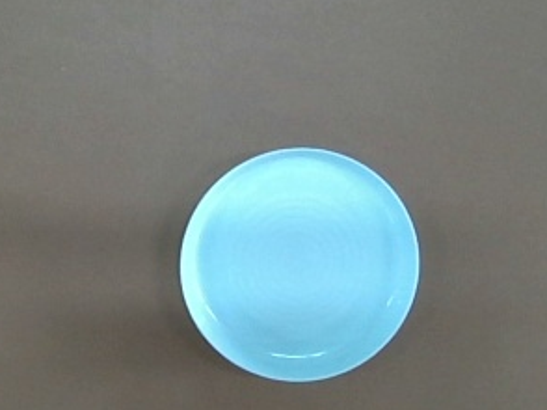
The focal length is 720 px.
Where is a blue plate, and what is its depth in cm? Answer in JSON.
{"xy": [300, 245], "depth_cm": 57.1}
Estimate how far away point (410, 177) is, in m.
0.569
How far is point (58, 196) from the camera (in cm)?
57.0
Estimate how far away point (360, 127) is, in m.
0.564
